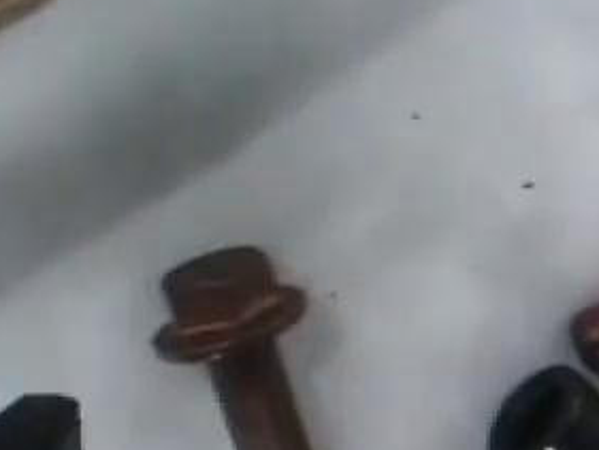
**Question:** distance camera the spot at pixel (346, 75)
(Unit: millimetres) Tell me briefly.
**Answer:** I'd estimate 152mm.

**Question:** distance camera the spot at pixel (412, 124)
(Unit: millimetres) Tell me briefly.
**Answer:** I'd estimate 154mm.

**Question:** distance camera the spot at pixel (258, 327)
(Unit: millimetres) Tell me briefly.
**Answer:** I'd estimate 142mm.

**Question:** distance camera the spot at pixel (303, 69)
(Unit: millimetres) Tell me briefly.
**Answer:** I'd estimate 151mm.

